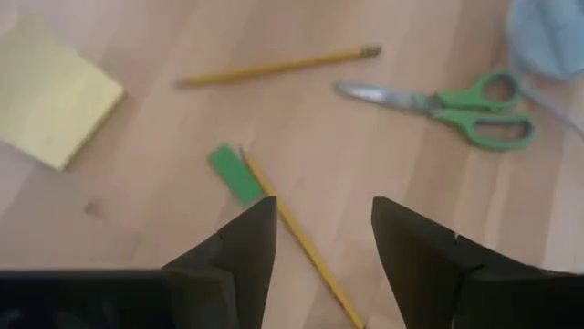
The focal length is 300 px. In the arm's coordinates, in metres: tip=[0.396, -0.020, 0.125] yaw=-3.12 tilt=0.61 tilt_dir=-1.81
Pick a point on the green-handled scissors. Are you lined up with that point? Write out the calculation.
Green-handled scissors: at (444, 105)
Where the gripper would land if lowered straight down: (275, 222)
Gap right in the image ~ 0.155 m
Gap up in the image ~ 0.107 m
Image right, in the arm's axes = (cos(yaw), sin(yaw)) = (cos(-3.12), sin(-3.12)) = (-1.000, -0.022)
Image up, in the arm's axes = (-sin(yaw), cos(yaw)) = (0.022, -1.000)
Move = gap right * image right + gap up * image up = 0.155 * (-1.000, -0.022) + 0.107 * (0.022, -1.000) = (-0.153, -0.110) m
New position = tip + move = (0.396, -0.020) + (-0.153, -0.110) = (0.243, -0.130) m
Length of the move = sqrt((-0.153)**2 + (-0.110)**2) = 0.188 m
Lined up (within 0.02 m)? 0.188 >= 0.02, so no
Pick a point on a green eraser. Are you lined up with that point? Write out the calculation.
Green eraser: at (228, 164)
Where the gripper would land if lowered straight down: (275, 222)
Gap right in the image ~ -0.038 m
Gap up in the image ~ 0.045 m
Image right, in the arm's axes = (cos(yaw), sin(yaw)) = (cos(-3.12), sin(-3.12)) = (-1.000, -0.022)
Image up, in the arm's axes = (-sin(yaw), cos(yaw)) = (0.022, -1.000)
Move = gap right * image right + gap up * image up = -0.038 * (-1.000, -0.022) + 0.045 * (0.022, -1.000) = (0.039, -0.044) m
New position = tip + move = (0.396, -0.020) + (0.039, -0.044) = (0.435, -0.064) m
Length of the move = sqrt(0.039**2 + (-0.044)**2) = 0.059 m
Lined up (within 0.02 m)? 0.059 >= 0.02, so no
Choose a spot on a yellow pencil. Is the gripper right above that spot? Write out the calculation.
Yellow pencil: at (368, 51)
Where the gripper would land if lowered straight down: (275, 222)
Gap right in the image ~ 0.082 m
Gap up in the image ~ 0.154 m
Image right, in the arm's axes = (cos(yaw), sin(yaw)) = (cos(-3.12), sin(-3.12)) = (-1.000, -0.022)
Image up, in the arm's axes = (-sin(yaw), cos(yaw)) = (0.022, -1.000)
Move = gap right * image right + gap up * image up = 0.082 * (-1.000, -0.022) + 0.154 * (0.022, -1.000) = (-0.079, -0.156) m
New position = tip + move = (0.396, -0.020) + (-0.079, -0.156) = (0.317, -0.176) m
Length of the move = sqrt((-0.079)**2 + (-0.156)**2) = 0.175 m
Lined up (within 0.02 m)? 0.175 >= 0.02, so no
